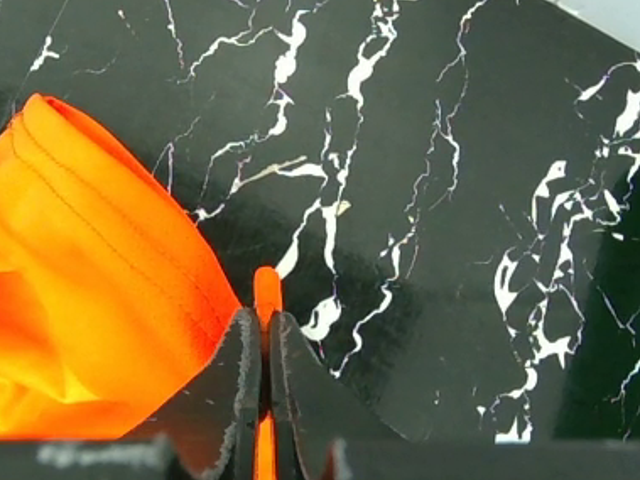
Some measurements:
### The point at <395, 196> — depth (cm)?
30.0

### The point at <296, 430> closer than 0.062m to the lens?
no

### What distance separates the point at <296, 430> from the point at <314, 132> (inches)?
8.7

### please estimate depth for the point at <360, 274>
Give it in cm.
29.3

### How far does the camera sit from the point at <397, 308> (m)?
0.297

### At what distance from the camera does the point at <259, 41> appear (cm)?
28.7

